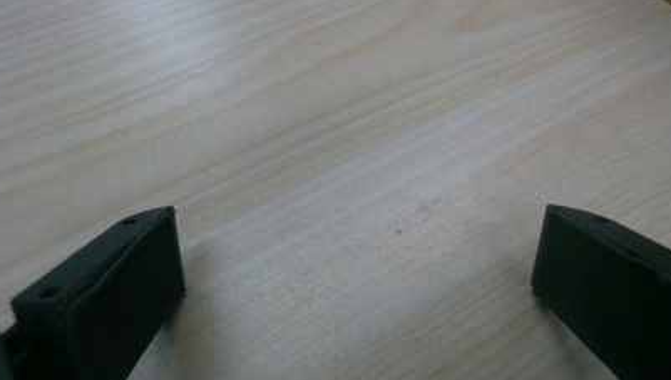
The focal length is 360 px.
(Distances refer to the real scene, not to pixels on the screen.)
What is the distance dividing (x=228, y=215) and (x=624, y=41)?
158 millimetres

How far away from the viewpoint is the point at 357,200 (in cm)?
10.5

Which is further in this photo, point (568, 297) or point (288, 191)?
point (288, 191)

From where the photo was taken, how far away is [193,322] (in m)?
0.088

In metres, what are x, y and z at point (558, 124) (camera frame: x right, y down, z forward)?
(0.073, -0.021, 0.120)

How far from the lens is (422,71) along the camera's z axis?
0.129 metres

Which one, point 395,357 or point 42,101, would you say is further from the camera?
point 42,101

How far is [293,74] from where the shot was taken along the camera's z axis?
12.6 centimetres

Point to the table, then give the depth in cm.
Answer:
(308, 118), 11.8 cm

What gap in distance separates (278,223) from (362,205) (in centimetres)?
2.4

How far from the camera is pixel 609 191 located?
109 millimetres

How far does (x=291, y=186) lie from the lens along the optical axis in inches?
4.19

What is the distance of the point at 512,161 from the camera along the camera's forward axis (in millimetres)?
113

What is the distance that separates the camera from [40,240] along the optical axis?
9.6 cm

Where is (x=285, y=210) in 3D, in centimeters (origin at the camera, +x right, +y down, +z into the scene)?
(-1.4, 0.6, 10.3)

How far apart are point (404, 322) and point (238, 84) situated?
0.299 ft

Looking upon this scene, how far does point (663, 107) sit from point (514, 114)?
0.051 meters

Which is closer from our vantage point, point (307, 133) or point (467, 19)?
point (307, 133)
